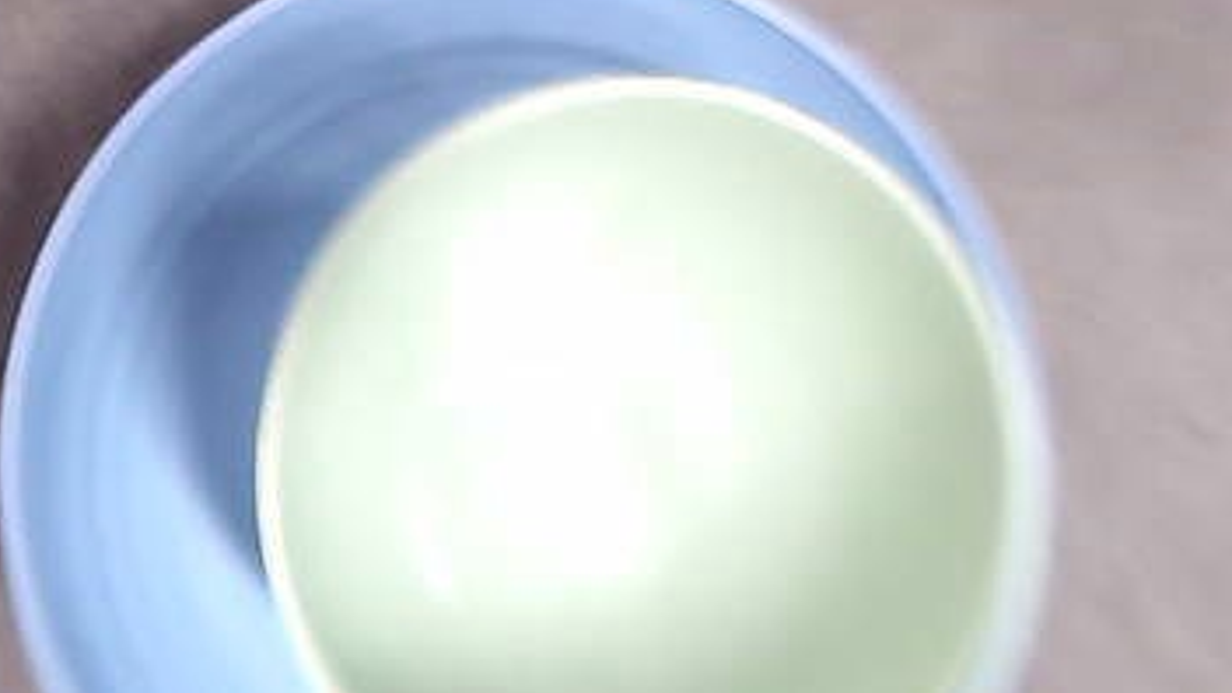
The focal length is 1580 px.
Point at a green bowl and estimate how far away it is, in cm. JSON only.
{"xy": [642, 477], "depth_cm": 32.2}
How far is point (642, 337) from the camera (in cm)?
31.6
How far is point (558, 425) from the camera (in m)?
0.32
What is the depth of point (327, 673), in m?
0.25
